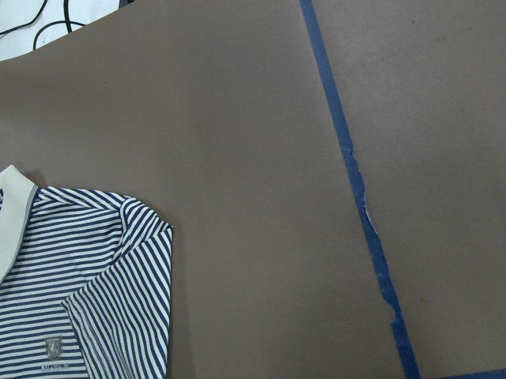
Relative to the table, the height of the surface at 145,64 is 0.0 centimetres.
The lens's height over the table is 29.5 centimetres.
